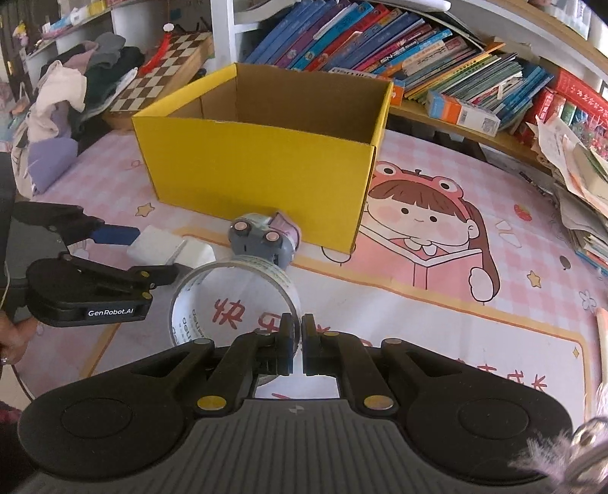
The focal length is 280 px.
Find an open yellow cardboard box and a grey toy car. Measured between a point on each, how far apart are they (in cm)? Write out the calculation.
Open yellow cardboard box: at (258, 171), depth ≈ 23.1 cm
Grey toy car: at (262, 237), depth ≈ 23.2 cm
Difference in the image plane ≈ 5.6 cm
Depth difference = 23.2 - 23.1 = 0.1 cm
Straight-line distance = sqrt(difference in the image plane^2 + depth difference^2) = sqrt(5.6^2 + 0.1^2) = 5.6 cm
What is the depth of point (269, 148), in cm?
21.0
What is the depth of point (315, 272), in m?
0.258
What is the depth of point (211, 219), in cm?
30.0
